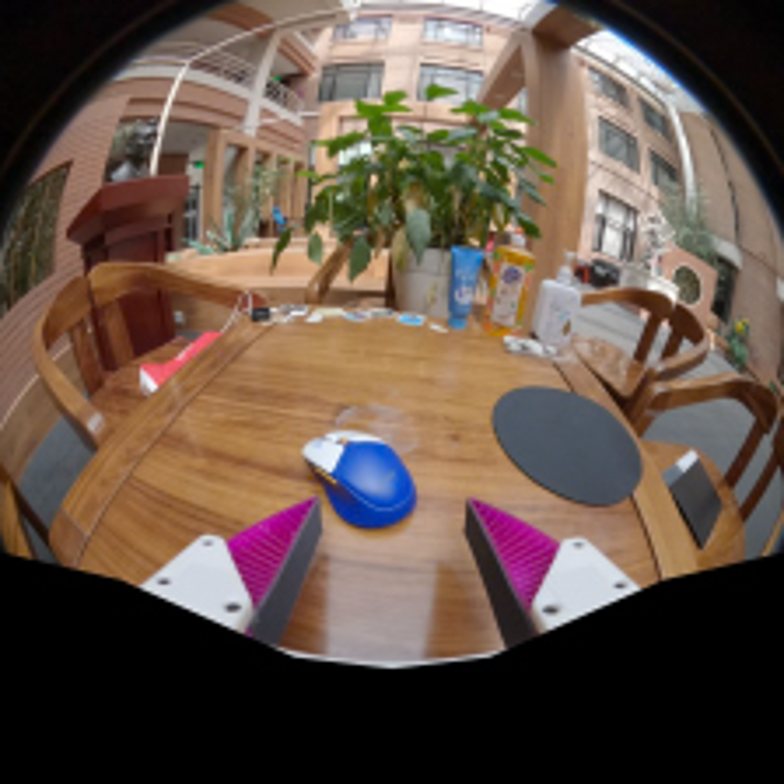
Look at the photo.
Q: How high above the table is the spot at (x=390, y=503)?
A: Relative to the table, the height of the spot at (x=390, y=503) is 2.3 centimetres.
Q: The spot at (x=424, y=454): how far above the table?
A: The spot at (x=424, y=454) is 0.0 centimetres above the table.
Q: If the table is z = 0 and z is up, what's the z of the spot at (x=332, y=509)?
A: The spot at (x=332, y=509) is 0.0 centimetres above the table.
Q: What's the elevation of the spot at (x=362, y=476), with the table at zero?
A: Relative to the table, the height of the spot at (x=362, y=476) is 3.6 centimetres.
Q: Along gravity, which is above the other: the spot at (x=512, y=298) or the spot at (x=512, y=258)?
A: Of the spot at (x=512, y=298) and the spot at (x=512, y=258), the spot at (x=512, y=258) is higher.
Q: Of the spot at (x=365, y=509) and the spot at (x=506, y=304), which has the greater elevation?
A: Of the spot at (x=365, y=509) and the spot at (x=506, y=304), the spot at (x=506, y=304) is higher.
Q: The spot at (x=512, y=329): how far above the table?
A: The spot at (x=512, y=329) is 1.8 centimetres above the table.
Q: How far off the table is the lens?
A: The lens's height over the table is 20.5 centimetres.
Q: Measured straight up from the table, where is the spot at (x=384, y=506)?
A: Relative to the table, the height of the spot at (x=384, y=506) is 2.2 centimetres.
